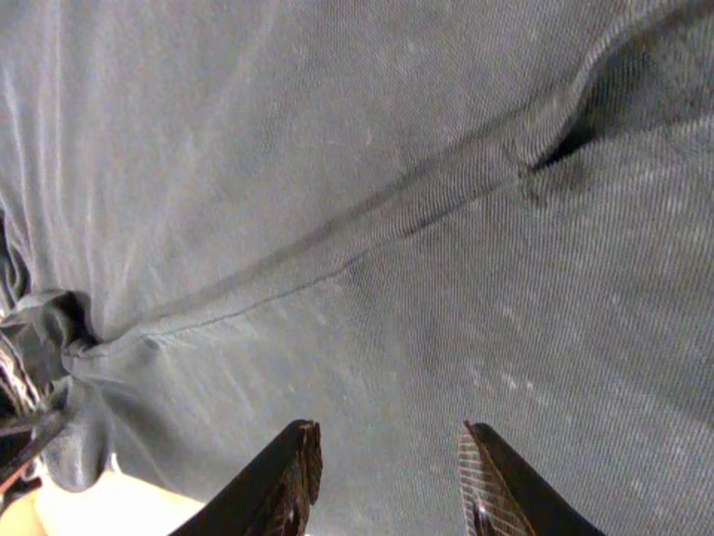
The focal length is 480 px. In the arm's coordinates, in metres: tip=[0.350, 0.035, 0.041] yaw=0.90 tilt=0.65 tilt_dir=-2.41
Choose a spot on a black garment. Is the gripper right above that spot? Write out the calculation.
Black garment: pixel (386, 218)
Where the gripper would land: (503, 344)
Gap right in the picture ≈ -0.041 m
Gap up in the picture ≈ 0.030 m
Picture right, in the arm's axes = (cos(yaw), sin(yaw)) = (cos(0.90), sin(0.90)) = (0.622, 0.783)
Picture up, in the arm's axes = (-sin(yaw), cos(yaw)) = (-0.783, 0.622)
Move = gap right * picture right + gap up * picture up = -0.041 * (0.622, 0.783) + 0.030 * (-0.783, 0.622) = (-0.049, -0.013) m
Goal = tip + move = (0.350, 0.035) + (-0.049, -0.013) = (0.301, 0.022) m
Distance to move = sqrt((-0.049)^2 + (-0.013)^2) = 0.051 m
Lined up (within 0.02 m)? 0.051 >= 0.02, so no
